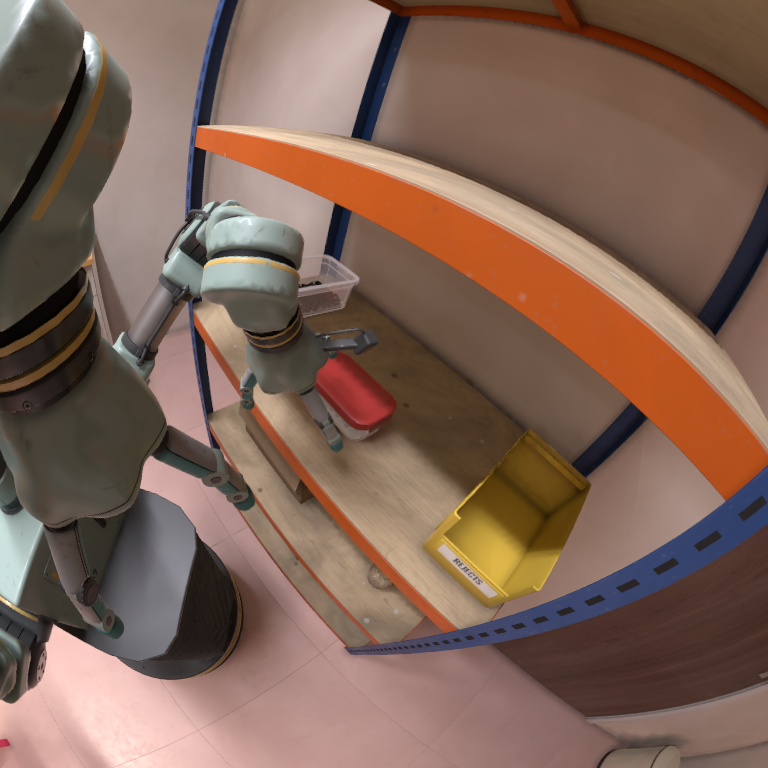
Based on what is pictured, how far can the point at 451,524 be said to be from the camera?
37.8 cm

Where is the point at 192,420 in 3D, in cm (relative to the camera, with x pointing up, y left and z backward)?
(-19.0, 99.4, -152.6)

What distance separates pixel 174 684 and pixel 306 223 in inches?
67.49

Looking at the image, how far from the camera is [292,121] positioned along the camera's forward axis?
0.859 m

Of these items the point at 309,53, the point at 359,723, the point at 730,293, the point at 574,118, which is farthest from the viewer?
the point at 359,723

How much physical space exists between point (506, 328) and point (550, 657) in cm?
125.0

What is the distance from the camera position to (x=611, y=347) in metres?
0.151

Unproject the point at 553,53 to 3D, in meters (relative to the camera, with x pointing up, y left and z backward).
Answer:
(0.611, -0.314, -0.336)

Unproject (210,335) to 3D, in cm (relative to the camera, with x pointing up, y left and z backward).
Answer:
(10.5, 37.6, -64.9)

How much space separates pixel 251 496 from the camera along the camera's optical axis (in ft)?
0.715

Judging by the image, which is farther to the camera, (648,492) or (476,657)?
(476,657)

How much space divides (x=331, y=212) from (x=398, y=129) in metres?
0.336

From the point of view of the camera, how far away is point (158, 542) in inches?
17.19

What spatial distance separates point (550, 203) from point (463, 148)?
0.728 feet

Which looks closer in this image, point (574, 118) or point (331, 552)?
point (574, 118)

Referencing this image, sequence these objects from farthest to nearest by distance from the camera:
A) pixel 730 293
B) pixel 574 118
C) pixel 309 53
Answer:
1. pixel 309 53
2. pixel 574 118
3. pixel 730 293

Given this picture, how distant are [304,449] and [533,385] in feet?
1.564

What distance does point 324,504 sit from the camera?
19.47 inches

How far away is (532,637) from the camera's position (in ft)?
2.947

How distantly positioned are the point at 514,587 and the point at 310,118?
127.2cm

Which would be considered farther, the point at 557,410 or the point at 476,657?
the point at 476,657

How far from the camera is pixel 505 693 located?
916 millimetres

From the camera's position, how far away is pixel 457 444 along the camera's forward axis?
0.620m
